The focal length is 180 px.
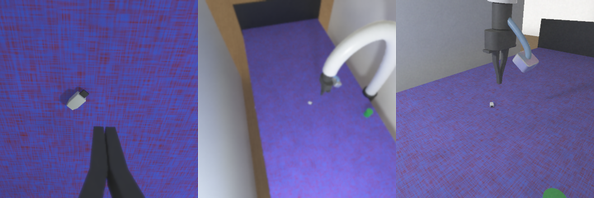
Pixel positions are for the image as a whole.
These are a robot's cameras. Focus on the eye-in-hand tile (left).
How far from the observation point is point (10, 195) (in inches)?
12.21

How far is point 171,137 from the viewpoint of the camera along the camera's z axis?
0.800 ft

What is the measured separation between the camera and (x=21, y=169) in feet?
0.889

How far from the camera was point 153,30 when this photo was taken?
0.548 ft

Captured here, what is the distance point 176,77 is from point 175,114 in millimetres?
49

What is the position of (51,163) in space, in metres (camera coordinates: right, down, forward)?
(-0.068, 0.093, 0.265)

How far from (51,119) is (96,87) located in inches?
2.68

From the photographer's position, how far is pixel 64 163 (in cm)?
26.5

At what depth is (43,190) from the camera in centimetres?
30.3

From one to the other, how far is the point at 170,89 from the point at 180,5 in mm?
81

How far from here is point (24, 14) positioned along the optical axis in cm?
15.3

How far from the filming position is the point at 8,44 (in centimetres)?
16.7

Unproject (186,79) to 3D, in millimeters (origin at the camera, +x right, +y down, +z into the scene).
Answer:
(89, -20, 197)

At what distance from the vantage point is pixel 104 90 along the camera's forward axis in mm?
199

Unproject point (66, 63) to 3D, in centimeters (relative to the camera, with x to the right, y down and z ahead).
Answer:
(-3.2, -3.5, 17.9)
